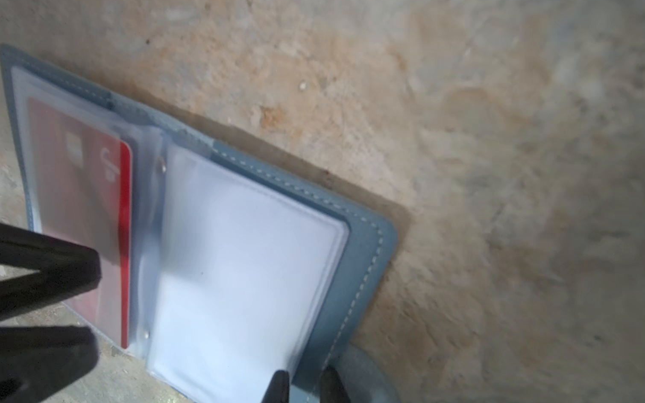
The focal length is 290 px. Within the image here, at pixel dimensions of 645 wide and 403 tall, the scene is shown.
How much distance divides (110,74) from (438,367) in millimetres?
142

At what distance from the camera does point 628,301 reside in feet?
0.223

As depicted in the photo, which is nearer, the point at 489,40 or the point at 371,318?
the point at 489,40

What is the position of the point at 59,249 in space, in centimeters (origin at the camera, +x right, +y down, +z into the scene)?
(-8.4, 1.4, 8.4)

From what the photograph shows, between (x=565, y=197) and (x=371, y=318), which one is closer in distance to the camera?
(x=565, y=197)

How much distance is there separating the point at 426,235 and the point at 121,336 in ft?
0.416

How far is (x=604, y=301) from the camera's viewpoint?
6.9cm

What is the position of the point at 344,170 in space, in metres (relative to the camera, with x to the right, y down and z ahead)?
(0.005, -0.008, 0.081)

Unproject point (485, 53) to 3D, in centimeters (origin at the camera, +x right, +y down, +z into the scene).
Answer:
(3.5, -2.9, 6.7)

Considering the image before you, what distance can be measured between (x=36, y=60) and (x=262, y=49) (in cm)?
9.8

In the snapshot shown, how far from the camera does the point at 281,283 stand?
8.7 cm

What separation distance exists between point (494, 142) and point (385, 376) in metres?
0.070

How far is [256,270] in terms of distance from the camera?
0.292 ft

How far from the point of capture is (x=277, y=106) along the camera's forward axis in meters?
0.084

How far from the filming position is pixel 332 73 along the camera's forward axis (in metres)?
0.077

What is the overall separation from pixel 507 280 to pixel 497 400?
0.112ft

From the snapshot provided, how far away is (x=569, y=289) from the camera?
0.232 feet

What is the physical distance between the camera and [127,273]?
0.102 m

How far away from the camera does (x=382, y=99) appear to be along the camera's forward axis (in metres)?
0.075

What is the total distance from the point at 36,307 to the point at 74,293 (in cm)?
1.1
